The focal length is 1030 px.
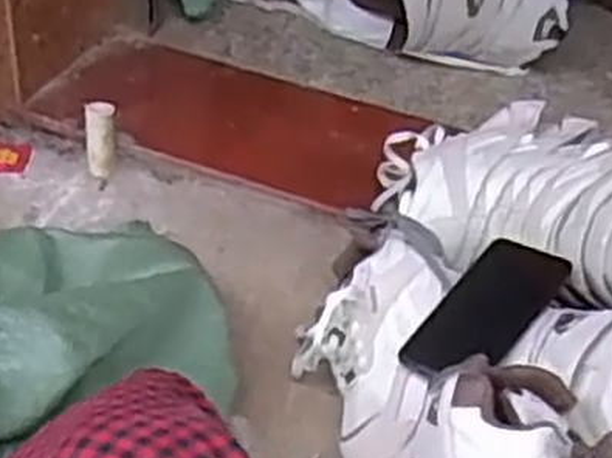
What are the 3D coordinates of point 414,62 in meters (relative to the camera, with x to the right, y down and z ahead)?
(0.132, -0.204, 1.321)

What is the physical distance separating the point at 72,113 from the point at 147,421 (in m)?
0.849

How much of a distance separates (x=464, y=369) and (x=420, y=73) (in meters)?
0.634

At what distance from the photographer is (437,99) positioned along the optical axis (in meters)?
1.239

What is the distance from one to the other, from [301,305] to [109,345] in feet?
1.087

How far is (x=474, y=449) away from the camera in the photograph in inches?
26.97

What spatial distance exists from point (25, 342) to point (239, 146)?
0.554m

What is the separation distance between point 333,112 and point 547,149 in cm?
34.5

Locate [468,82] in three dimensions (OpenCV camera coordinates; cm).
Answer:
(19.3, -17.3, 128.0)

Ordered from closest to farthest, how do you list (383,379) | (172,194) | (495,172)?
1. (383,379)
2. (495,172)
3. (172,194)

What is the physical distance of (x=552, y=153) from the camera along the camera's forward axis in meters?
0.954

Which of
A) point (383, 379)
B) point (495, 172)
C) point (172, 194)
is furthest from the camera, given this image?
point (172, 194)

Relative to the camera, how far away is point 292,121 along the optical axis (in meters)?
1.236

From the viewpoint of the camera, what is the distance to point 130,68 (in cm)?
126.2

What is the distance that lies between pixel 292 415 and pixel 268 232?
22.1cm

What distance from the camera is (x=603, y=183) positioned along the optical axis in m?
0.894

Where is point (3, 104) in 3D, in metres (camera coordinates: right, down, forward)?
(-0.349, -0.143, 1.183)

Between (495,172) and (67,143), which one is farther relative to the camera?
(67,143)

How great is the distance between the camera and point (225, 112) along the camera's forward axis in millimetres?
1238

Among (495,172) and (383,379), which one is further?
(495,172)

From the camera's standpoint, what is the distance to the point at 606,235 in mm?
867

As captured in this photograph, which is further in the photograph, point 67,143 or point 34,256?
point 67,143

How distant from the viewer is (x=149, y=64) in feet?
4.181
